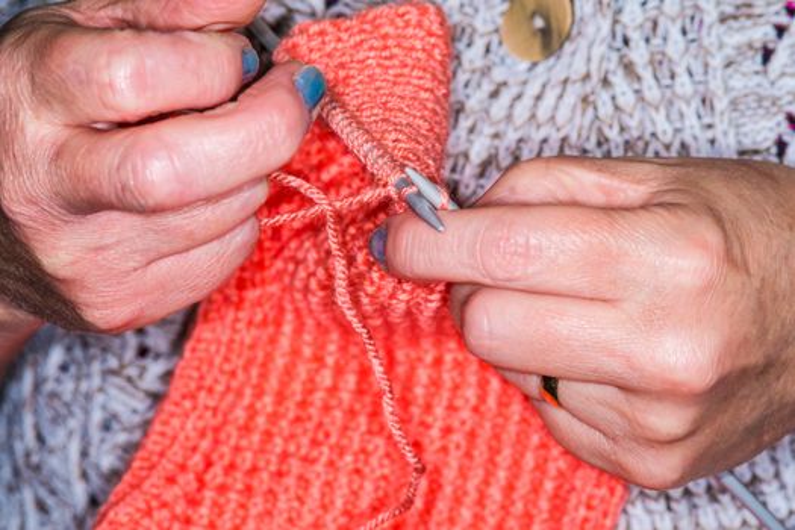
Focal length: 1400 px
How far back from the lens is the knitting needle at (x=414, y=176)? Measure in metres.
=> about 0.258 m
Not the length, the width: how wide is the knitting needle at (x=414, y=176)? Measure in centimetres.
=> about 0.4 cm
